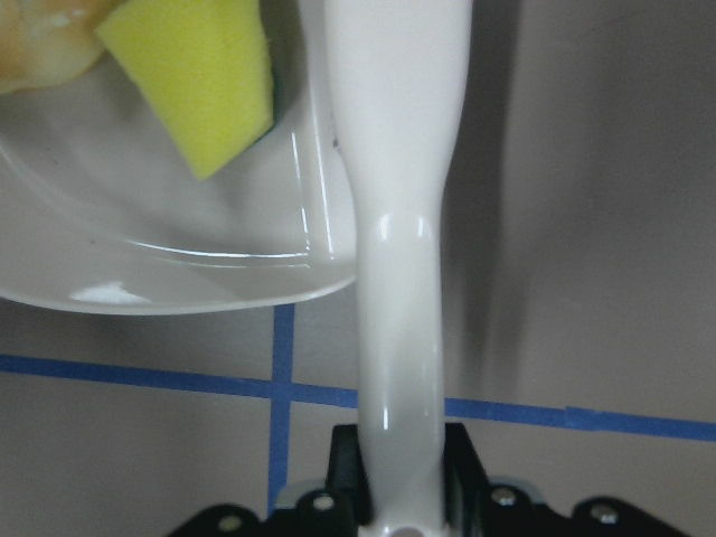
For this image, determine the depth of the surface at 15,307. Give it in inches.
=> It's about 10.0 in away.
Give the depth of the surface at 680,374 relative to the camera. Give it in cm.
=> That's 23.3 cm.
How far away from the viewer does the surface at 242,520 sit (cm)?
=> 10.6 cm from the camera.
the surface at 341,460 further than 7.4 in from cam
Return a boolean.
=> false
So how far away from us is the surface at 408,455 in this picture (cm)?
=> I'd estimate 13.7 cm.
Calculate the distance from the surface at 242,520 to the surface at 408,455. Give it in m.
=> Somewhere around 0.048 m.
